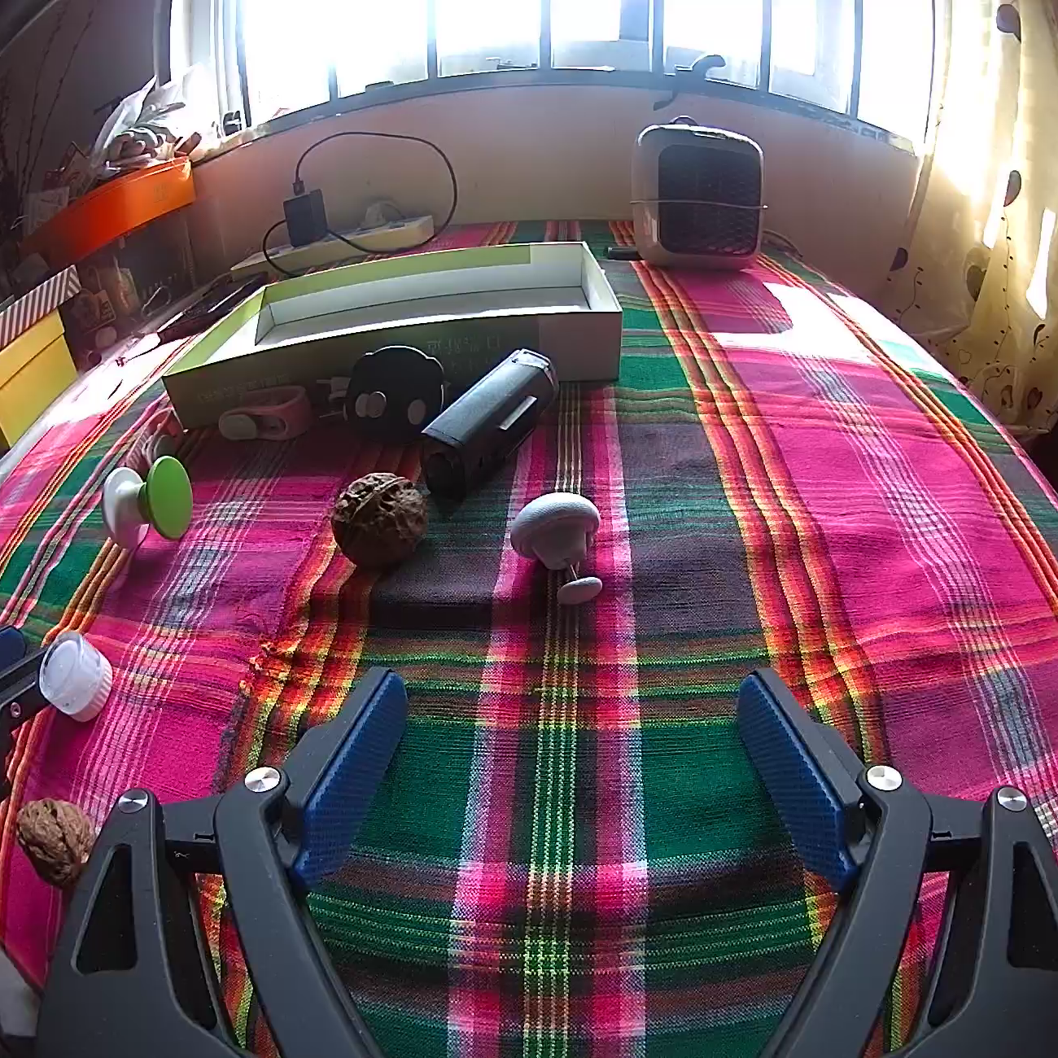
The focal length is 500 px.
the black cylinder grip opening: 2.8 cm
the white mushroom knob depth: 13.5 cm
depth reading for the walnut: 13.8 cm
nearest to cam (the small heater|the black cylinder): the black cylinder
